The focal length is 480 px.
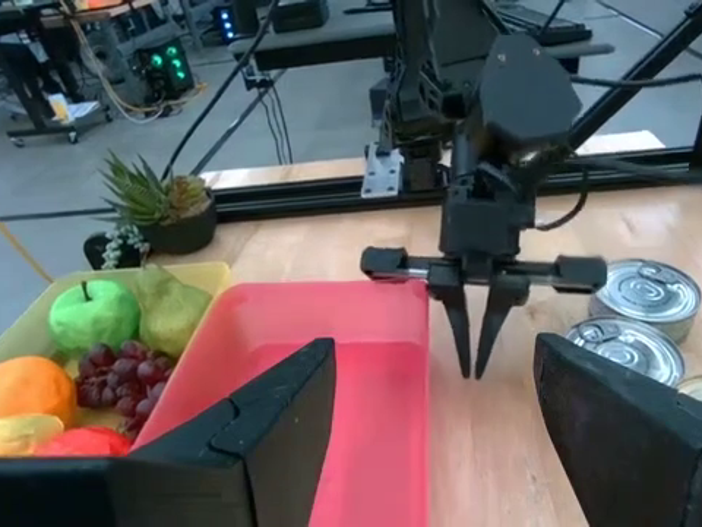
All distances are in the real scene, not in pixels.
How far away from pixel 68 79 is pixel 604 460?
15.980 ft

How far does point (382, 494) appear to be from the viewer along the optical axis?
1.052 ft

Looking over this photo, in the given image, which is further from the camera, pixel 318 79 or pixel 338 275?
pixel 318 79

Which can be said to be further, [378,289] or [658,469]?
[378,289]

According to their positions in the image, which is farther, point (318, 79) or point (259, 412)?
point (318, 79)

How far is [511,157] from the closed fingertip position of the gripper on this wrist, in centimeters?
23.4

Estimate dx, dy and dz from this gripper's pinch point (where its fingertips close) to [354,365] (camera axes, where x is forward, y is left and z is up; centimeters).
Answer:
(31.4, 1.5, -7.0)

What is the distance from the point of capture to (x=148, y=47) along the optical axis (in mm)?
4297

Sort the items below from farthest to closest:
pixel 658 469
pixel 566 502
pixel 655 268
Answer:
pixel 655 268 > pixel 566 502 > pixel 658 469

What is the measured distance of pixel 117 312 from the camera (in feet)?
1.453

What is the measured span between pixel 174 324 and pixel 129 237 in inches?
9.10

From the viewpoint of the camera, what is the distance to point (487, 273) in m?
0.336

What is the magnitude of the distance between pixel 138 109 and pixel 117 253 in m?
4.145

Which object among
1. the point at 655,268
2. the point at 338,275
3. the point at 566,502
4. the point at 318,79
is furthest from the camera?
the point at 318,79

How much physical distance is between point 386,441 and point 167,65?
465.8cm

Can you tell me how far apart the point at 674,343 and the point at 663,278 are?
0.190ft

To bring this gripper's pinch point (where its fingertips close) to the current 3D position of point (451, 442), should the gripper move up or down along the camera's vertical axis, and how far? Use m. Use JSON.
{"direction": "down", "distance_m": 0.112}

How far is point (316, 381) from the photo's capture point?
8.7 cm

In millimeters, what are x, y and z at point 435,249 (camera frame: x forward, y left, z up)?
(544, -98, 16)

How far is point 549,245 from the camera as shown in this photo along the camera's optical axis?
0.511m

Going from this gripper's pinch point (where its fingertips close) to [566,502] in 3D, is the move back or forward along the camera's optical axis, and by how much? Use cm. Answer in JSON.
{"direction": "forward", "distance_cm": 18.4}

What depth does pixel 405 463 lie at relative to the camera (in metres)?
0.336

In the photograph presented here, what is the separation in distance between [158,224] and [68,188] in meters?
3.065

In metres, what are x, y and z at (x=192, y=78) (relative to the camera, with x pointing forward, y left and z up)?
(4.491, 1.450, 1.706)

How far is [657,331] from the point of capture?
0.345 meters

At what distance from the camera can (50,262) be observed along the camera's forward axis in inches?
97.30

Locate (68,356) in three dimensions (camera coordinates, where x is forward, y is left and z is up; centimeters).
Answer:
(47.2, 27.0, -8.9)
